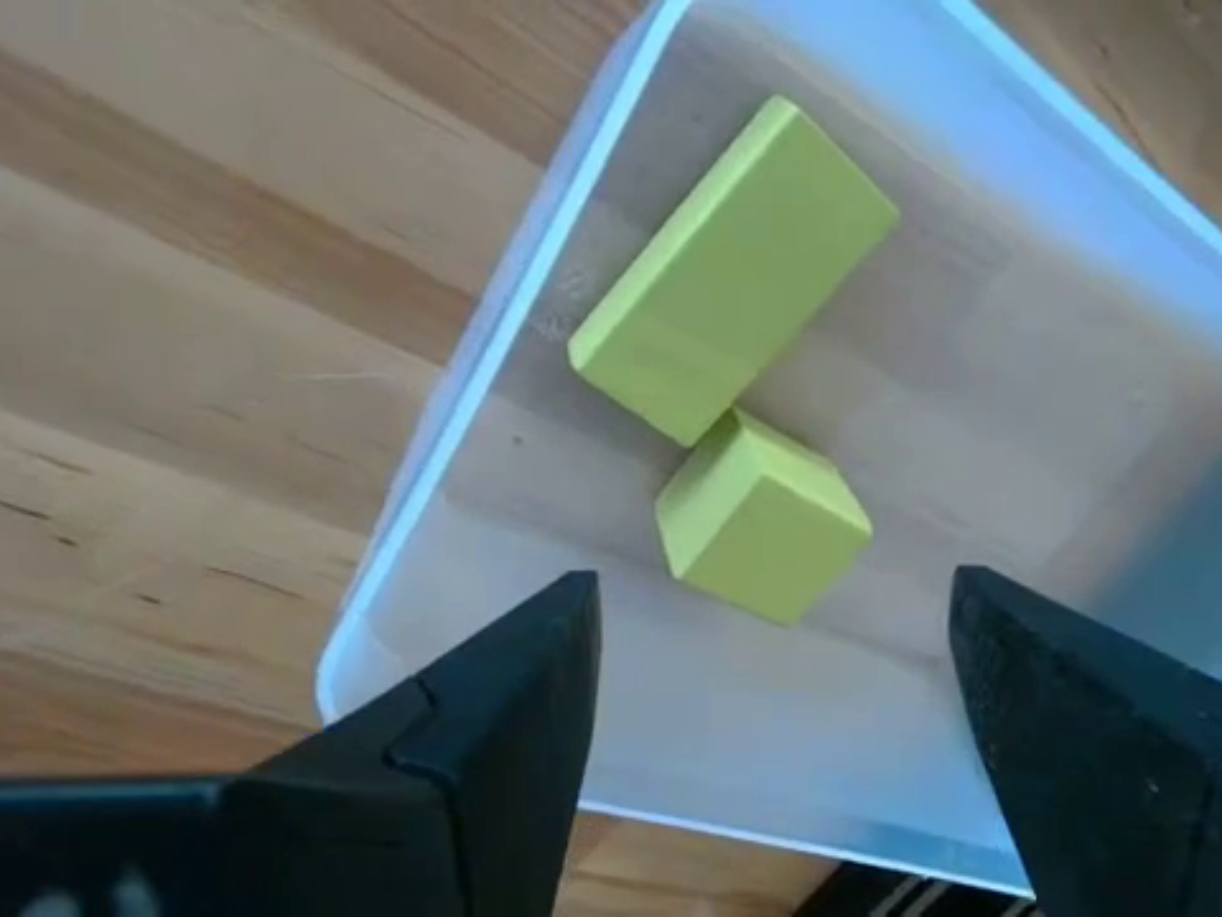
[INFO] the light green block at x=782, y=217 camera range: 14.7 centimetres
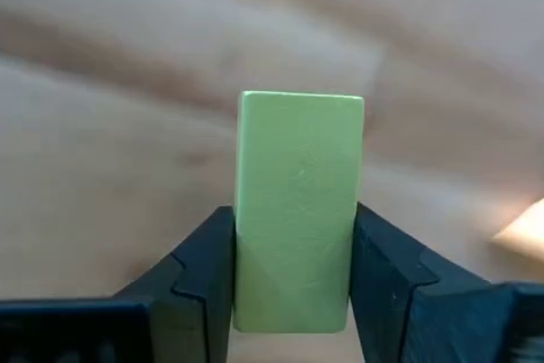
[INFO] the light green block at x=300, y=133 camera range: 8.9 centimetres
